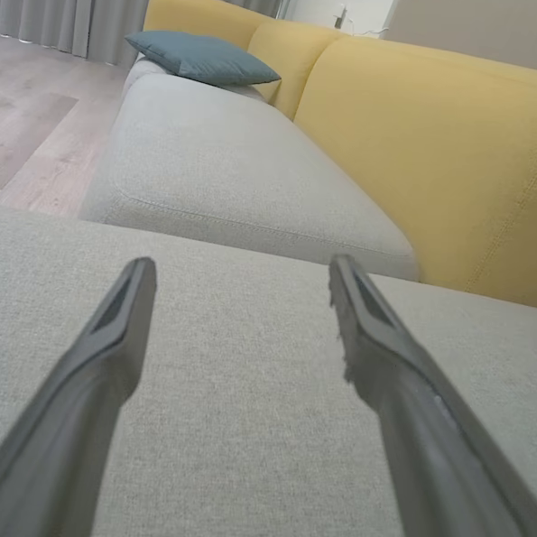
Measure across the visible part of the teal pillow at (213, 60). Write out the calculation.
True size ~ 65.0 cm
Endpoints: (125, 37), (279, 78)
Apparent size = sqrt((279 - 125)**2 + (78 - 37)**2) = 159 px
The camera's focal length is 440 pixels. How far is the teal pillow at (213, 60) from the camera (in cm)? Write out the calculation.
Depth = focal length * true size / apparent size = 440 * 65.0 / 159 = 179.9 cm
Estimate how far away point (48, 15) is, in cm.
329.2
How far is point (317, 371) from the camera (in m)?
0.321
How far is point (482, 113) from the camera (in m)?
0.756
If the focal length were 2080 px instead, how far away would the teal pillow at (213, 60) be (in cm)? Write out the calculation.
Depth = focal length * true size / apparent size = 2080 * 65.0 / 159 = 850.3 cm
